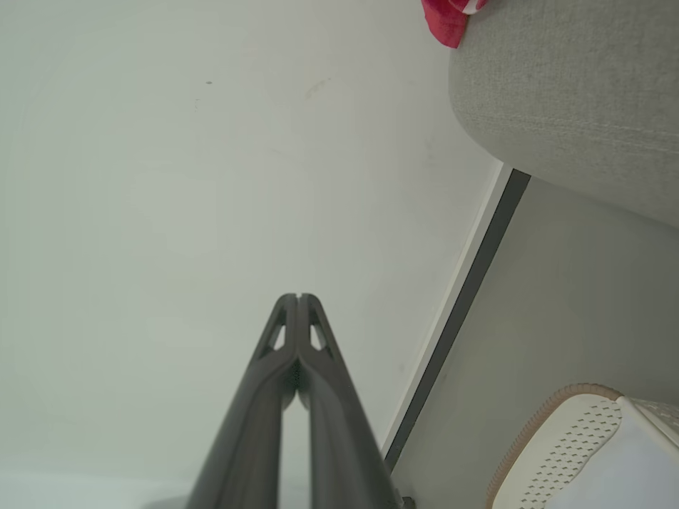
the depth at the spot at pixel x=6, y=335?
I'd estimate 0.636 m.
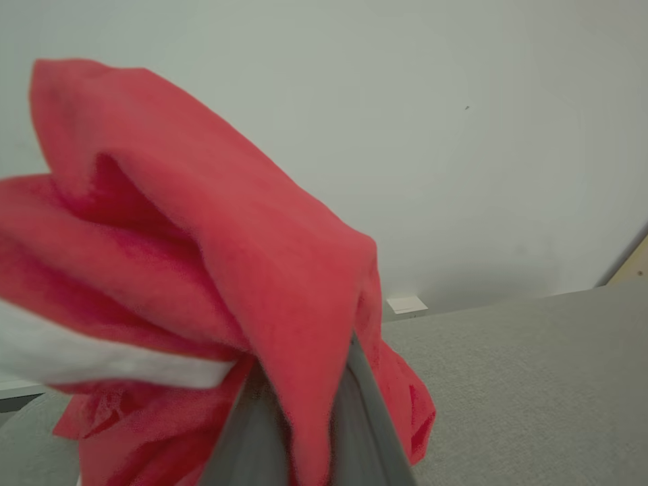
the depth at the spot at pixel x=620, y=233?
I'd estimate 0.625 m.
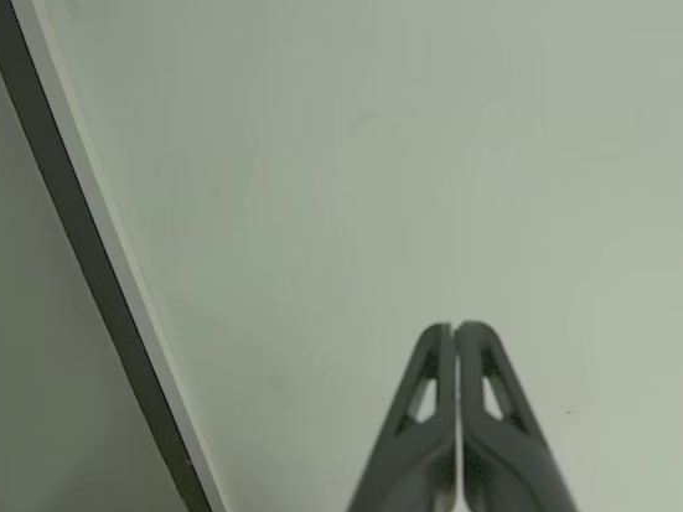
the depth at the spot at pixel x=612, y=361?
I'd estimate 0.717 m.
